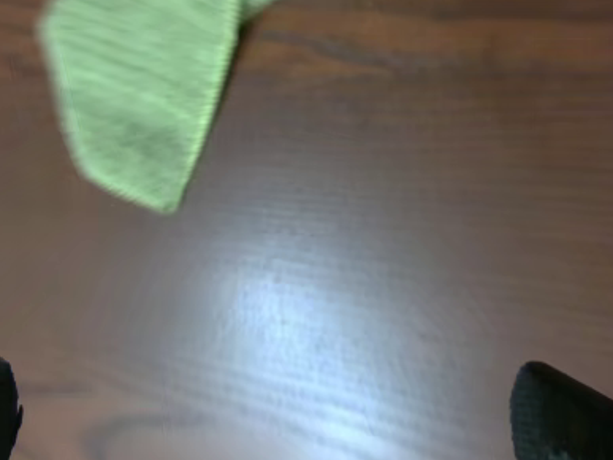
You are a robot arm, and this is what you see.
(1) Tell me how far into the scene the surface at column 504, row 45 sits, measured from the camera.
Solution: approximately 19.5 centimeters
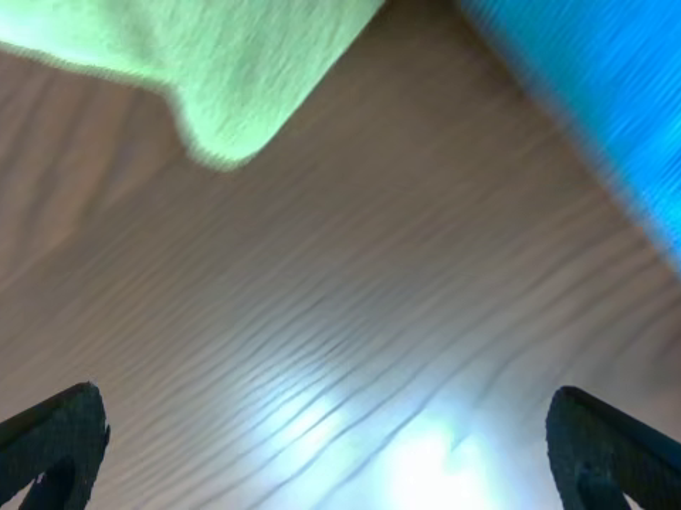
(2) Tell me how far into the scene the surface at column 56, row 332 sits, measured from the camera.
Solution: approximately 21.5 centimeters
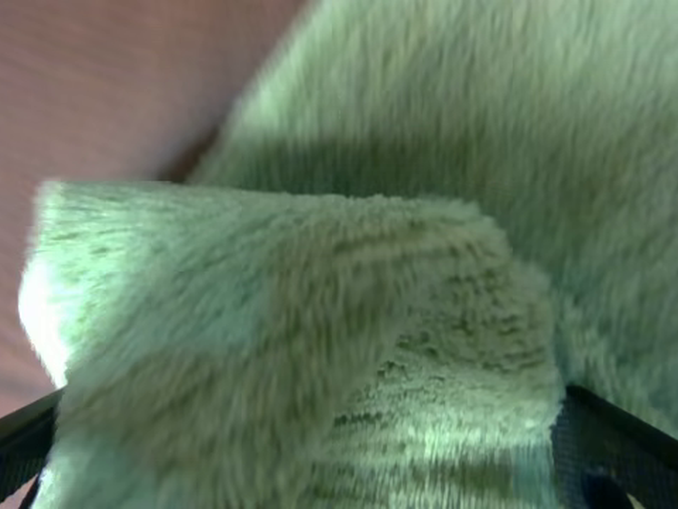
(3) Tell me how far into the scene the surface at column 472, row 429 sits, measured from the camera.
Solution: approximately 9.0 centimeters
